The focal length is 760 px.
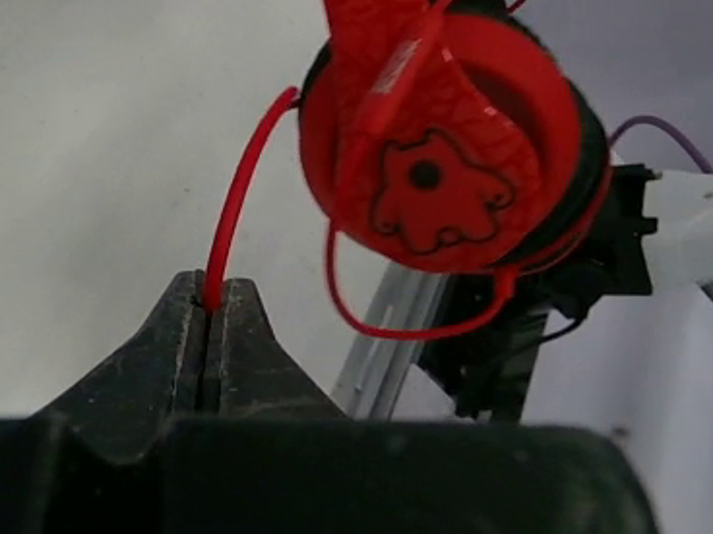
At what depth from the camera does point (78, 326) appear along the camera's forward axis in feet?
1.296

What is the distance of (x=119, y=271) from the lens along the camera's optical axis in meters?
0.421

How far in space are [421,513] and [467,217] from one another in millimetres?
203

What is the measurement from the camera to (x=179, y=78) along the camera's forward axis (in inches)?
19.20

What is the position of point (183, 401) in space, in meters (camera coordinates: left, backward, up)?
(0.020, -0.085, -0.015)

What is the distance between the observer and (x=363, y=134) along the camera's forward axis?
0.217 meters

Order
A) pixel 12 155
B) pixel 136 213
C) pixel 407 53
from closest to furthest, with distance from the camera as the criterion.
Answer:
pixel 407 53 → pixel 12 155 → pixel 136 213

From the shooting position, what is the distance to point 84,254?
408 mm

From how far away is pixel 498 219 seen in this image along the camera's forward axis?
9.18 inches

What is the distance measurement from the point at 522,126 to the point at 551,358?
0.484 meters

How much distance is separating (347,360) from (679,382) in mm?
437

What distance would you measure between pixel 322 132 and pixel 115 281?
0.727 feet

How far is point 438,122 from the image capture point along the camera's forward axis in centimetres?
21.6

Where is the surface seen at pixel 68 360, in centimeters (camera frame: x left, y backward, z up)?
(15.0, -38.6, -5.0)

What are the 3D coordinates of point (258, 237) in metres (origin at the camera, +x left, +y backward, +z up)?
(0.065, -0.496, 0.020)

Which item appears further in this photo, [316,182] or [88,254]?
[88,254]

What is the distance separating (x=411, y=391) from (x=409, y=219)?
1.084 ft

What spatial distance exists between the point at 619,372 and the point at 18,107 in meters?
0.576

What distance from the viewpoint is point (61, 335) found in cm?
38.7

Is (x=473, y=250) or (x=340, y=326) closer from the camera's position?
(x=473, y=250)

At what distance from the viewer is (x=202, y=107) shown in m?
0.495

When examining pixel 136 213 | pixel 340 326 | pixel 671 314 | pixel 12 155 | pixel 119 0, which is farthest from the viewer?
pixel 671 314
